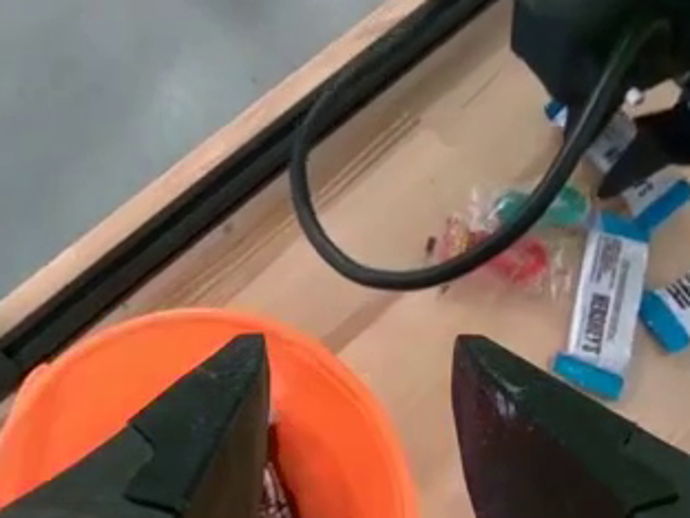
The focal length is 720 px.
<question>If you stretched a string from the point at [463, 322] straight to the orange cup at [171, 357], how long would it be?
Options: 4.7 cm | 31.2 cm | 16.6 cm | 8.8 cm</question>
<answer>16.6 cm</answer>
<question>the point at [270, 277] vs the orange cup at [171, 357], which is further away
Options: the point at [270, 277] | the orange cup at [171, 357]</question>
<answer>the point at [270, 277]</answer>
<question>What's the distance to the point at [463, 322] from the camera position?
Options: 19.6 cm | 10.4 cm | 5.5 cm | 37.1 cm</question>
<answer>37.1 cm</answer>
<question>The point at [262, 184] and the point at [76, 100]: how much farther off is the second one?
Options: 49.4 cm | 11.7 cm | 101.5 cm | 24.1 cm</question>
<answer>101.5 cm</answer>
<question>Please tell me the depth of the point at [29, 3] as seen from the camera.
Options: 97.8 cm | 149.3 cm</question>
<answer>149.3 cm</answer>
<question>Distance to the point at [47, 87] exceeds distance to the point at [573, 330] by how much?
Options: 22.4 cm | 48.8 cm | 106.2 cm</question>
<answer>106.2 cm</answer>
